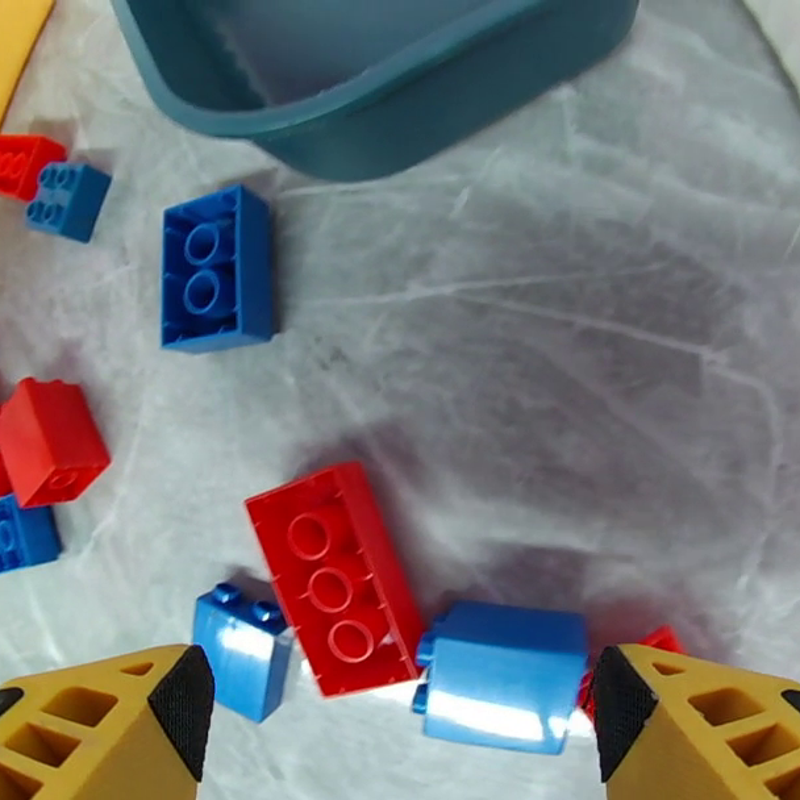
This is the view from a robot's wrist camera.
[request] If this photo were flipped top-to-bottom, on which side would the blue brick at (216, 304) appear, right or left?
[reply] left
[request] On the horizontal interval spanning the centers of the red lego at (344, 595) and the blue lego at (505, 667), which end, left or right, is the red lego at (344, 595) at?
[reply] left
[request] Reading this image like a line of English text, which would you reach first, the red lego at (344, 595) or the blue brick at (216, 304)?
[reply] the blue brick
